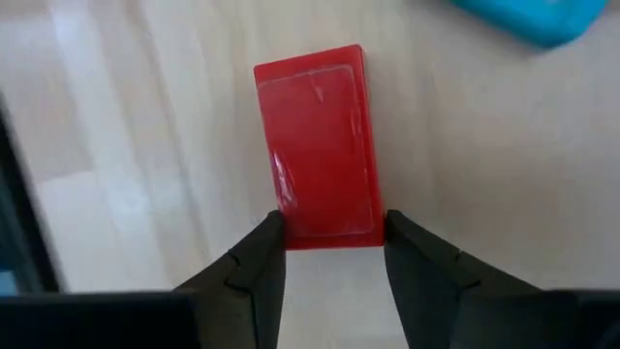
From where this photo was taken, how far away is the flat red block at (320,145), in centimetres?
9.0 centimetres

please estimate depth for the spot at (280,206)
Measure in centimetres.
9.7 centimetres

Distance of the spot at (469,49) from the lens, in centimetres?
9.2 centimetres

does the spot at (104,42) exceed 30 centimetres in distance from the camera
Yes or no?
no

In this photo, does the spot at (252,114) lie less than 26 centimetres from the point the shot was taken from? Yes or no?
yes

